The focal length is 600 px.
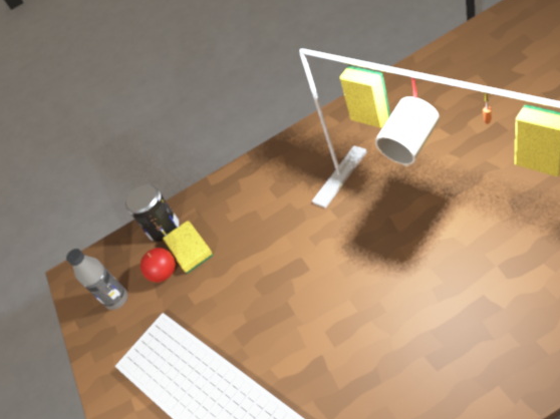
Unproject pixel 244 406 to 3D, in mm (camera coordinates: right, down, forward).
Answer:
(-58, 322, 965)

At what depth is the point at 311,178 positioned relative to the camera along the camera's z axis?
1.254m

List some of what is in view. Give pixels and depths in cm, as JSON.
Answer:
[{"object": "can", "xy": [152, 212], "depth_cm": 119.2}, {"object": "mug", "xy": [407, 130], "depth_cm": 89.4}, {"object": "sponge", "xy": [365, 96], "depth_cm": 93.6}, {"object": "bottle", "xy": [97, 280], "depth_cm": 111.4}]

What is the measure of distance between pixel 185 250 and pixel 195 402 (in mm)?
322

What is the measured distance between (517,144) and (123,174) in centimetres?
200.8

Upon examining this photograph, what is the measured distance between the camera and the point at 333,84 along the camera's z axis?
2.537m

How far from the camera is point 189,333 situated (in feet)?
3.566

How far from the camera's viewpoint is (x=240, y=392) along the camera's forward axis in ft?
3.232

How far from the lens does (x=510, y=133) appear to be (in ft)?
3.872

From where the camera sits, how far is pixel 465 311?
0.980 meters

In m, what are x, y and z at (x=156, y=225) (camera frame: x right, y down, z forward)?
(-0.255, 0.032, 1.218)

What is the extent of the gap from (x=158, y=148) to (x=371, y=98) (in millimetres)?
1811

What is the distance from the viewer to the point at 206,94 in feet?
9.016

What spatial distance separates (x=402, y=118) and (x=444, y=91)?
0.448 metres

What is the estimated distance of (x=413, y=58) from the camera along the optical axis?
139.4 cm
